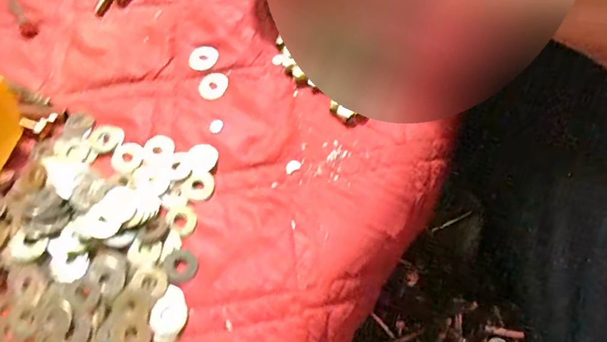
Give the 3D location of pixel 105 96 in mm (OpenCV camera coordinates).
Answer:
(-175, -66, 422)

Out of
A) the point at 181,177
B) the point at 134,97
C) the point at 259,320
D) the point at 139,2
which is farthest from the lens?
the point at 139,2

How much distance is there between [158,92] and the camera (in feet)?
1.385

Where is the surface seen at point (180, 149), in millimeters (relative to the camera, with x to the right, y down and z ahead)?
(-101, -17, 391)

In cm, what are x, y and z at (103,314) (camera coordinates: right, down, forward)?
(-13.7, 9.8, 32.8)

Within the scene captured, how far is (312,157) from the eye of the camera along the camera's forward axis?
0.391m

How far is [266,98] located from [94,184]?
0.157 metres

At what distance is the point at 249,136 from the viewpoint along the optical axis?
40.1 centimetres

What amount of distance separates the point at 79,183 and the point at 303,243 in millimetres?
174

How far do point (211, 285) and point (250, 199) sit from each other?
0.235ft

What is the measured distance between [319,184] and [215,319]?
5.03 inches

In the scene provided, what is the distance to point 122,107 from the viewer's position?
1.361ft

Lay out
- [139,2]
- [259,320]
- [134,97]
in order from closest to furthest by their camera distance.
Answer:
[259,320] < [134,97] < [139,2]

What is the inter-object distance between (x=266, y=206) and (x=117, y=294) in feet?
0.403

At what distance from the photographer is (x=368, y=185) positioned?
0.382 metres

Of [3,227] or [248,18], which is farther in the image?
[248,18]

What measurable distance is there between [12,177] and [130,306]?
150mm

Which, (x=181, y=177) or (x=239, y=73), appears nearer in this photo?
(x=181, y=177)

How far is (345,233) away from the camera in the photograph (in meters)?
0.364

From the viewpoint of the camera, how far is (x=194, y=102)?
1.373 ft

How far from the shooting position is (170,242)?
356mm

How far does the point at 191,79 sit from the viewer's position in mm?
428
